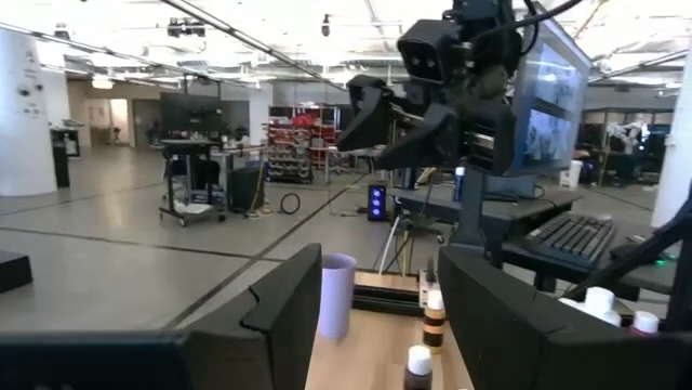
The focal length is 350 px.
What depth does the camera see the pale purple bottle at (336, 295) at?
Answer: 23 in
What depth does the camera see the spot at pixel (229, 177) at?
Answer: 170 in
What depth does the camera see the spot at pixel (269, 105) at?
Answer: 221 in
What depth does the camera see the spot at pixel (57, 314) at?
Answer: 83 in
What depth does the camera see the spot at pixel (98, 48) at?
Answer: 202 in
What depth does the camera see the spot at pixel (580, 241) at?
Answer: 34 in
